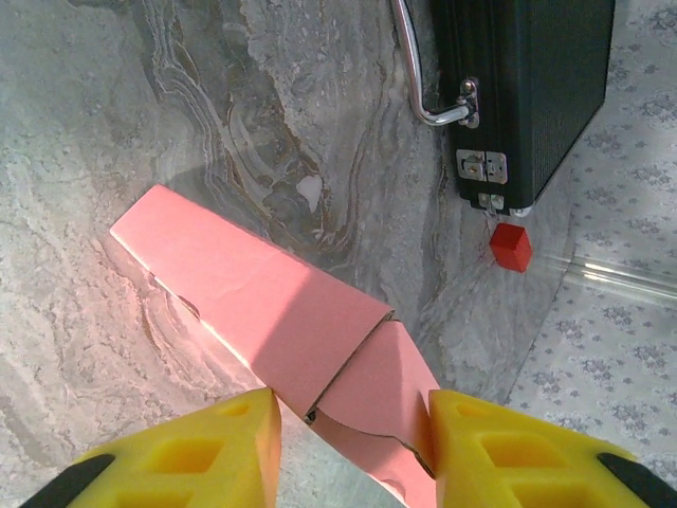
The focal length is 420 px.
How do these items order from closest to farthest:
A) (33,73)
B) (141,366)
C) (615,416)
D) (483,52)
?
(33,73), (141,366), (483,52), (615,416)

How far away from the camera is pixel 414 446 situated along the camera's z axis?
0.078m

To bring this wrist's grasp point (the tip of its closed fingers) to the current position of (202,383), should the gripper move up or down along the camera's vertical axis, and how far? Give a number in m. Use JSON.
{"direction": "down", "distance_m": 0.033}

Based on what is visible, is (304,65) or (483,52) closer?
(304,65)

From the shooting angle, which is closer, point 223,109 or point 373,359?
point 373,359

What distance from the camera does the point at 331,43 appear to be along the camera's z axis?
8.88 inches

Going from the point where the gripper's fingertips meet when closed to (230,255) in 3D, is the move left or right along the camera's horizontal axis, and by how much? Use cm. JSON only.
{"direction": "left", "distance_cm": 3.4}

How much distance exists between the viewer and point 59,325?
0.524ft

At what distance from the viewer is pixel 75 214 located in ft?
0.507

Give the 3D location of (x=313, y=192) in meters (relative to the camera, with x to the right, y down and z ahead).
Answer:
(-0.018, -0.036, 0.243)

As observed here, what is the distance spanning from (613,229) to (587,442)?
2.625 feet

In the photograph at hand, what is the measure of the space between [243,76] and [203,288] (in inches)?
4.77

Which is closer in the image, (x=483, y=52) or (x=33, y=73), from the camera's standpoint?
(x=33, y=73)

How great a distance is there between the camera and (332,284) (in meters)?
0.098

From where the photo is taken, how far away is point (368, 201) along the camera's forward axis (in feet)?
0.931

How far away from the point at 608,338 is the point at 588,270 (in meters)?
0.142

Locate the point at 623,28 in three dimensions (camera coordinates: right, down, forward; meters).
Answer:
(0.326, -0.264, 0.478)

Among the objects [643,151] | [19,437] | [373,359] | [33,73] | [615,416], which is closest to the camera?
[373,359]

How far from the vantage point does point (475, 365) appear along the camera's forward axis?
52.7 centimetres

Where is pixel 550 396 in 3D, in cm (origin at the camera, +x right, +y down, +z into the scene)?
(37.0, 25.3, 73.6)

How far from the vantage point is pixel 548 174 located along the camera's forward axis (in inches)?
13.73

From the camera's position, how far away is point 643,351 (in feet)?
2.355

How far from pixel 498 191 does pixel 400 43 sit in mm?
139

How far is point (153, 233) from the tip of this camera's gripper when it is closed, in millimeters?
94

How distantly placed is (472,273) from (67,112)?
0.389 metres

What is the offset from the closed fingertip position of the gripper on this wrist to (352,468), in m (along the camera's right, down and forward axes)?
(0.007, 0.151, 0.266)

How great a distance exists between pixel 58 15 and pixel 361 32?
0.509ft
